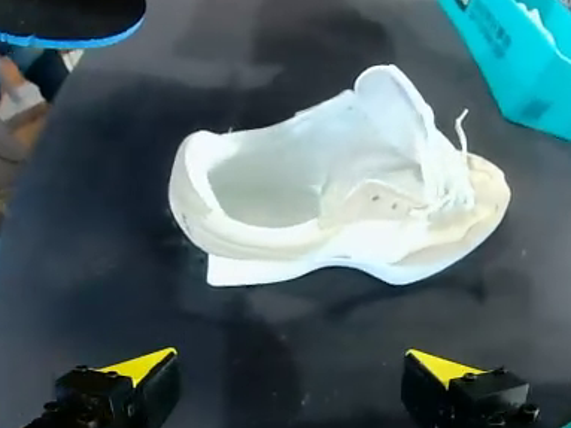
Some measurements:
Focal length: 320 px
How far from the camera would you say the shoe seen at x=337, y=188 is?
Options: 20.1in | 9.7in
Answer:
9.7in
Say the depth of the spot at x=269, y=367.
Options: 4.3in | 1.0in | 2.1in | 8.8in
Answer:
8.8in
What's the range from the camera to the spot at x=173, y=297?
Options: 3.8in | 15.2in | 6.0in | 9.6in
Answer:
9.6in
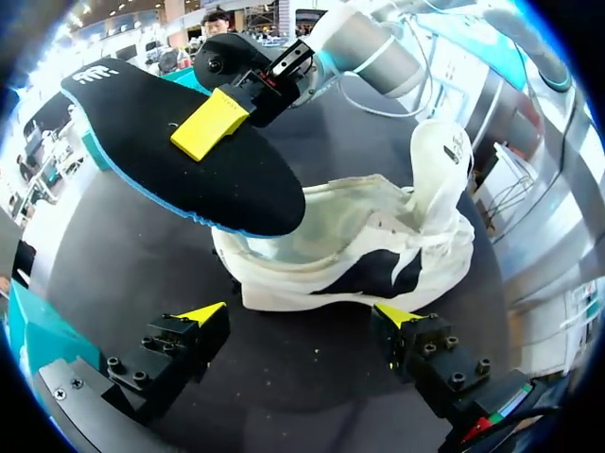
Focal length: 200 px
How far from the camera would you say the insole seen at x=181, y=152 is?
Options: 31.5in | 3.2in | 6.9in | 14.8in
Answer:
3.2in
Say the depth of the shoe seen at x=359, y=245.
Options: 21.1in | 4.8in | 2.3in | 10.1in
Answer:
4.8in
What's the range from the camera to the spot at x=426, y=147?
Options: 8.7in | 4.3in | 17.8in | 2.1in
Answer:
4.3in
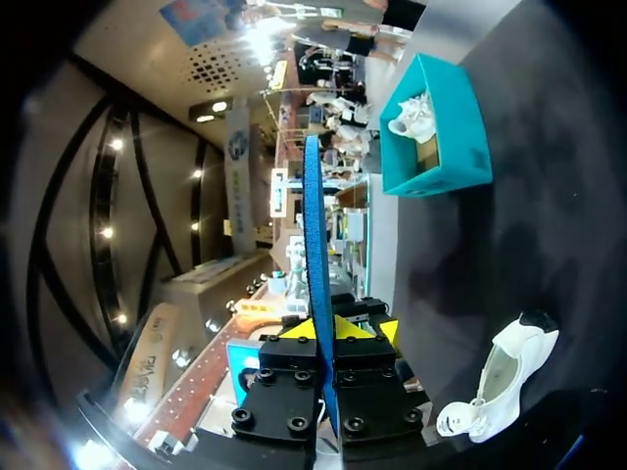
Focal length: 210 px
How far from the camera would you say the spot at x=380, y=275 is?
Options: 54.2in | 26.8in
Answer:
54.2in
Say the depth of the spot at x=234, y=306.
Options: 138.5in | 198.6in
Answer:
198.6in
What's the range from the camera to the insole seen at x=312, y=236?
Options: 3.3in | 5.0in
Answer:
3.3in
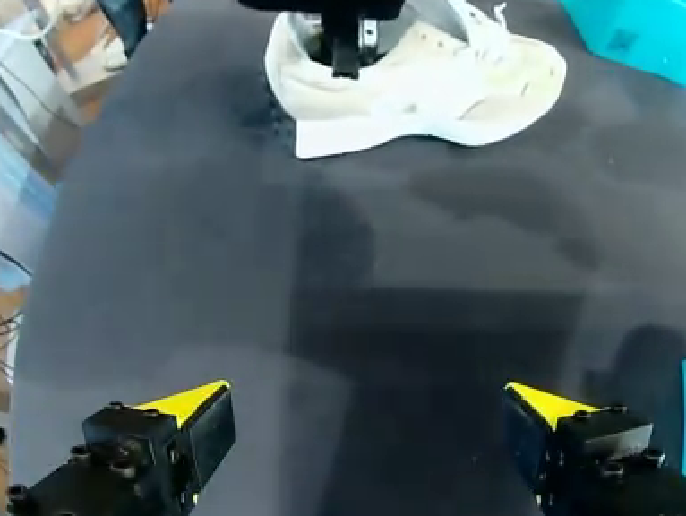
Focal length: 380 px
How far from the camera would you say the shoe there seen at x=443, y=90 is?
Options: 10.6in | 23.0in | 33.9in | 15.6in
Answer:
10.6in
Say the depth of the spot at x=489, y=396.
Options: 21.0in | 31.0in | 14.2in | 9.6in
Answer:
9.6in
What's the range from the camera to the spot at x=599, y=0?
Options: 12.9in | 19.5in
Answer:
12.9in
